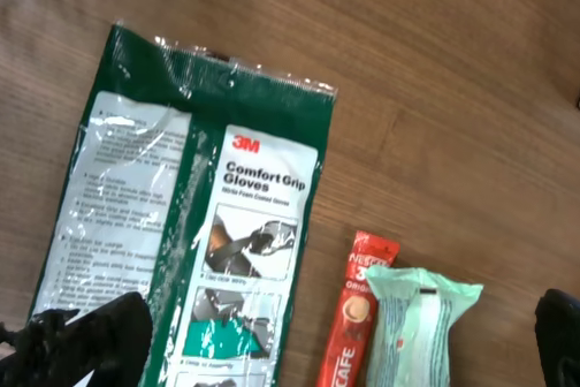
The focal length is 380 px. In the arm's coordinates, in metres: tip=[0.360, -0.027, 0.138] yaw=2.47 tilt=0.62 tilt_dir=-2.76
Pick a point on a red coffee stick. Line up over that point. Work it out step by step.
Red coffee stick: pixel (374, 249)
Going straight down, the gripper lands at: (268, 253)
Gap right in the image ≈ 0.071 m
Gap up in the image ≈ 0.000 m
Image right, in the arm's axes = (cos(yaw), sin(yaw)) = (cos(2.47), sin(2.47)) = (-0.783, 0.622)
Image up, in the arm's axes = (-sin(yaw), cos(yaw)) = (-0.622, -0.783)
Move = gap right * image right + gap up * image up = 0.071 * (-0.783, 0.622) + 0.000 * (-0.622, -0.783) = (-0.056, 0.044) m
Target = tip + move = (0.360, -0.027) + (-0.056, 0.044) = (0.304, 0.017) m
Length of the move = sqrt((-0.056)^2 + 0.044^2) = 0.071 m
Lined up already (within 0.02 m)? 0.071 >= 0.02, so no
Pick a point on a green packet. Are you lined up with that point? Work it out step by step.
Green packet: pixel (198, 156)
Going straight down, the gripper lands at: (268, 253)
Gap right in the image ≈ -0.041 m
Gap up in the image ≈ 0.057 m
Image right, in the arm's axes = (cos(yaw), sin(yaw)) = (cos(2.47), sin(2.47)) = (-0.783, 0.622)
Image up, in the arm's axes = (-sin(yaw), cos(yaw)) = (-0.622, -0.783)
Move = gap right * image right + gap up * image up = -0.041 * (-0.783, 0.622) + 0.057 * (-0.622, -0.783) = (-0.003, -0.070) m
Target = tip + move = (0.360, -0.027) + (-0.003, -0.070) = (0.357, -0.097) m
Length of the move = sqrt((-0.003)^2 + (-0.070)^2) = 0.070 m
Lined up (within 0.02 m)? 0.070 >= 0.02, so no
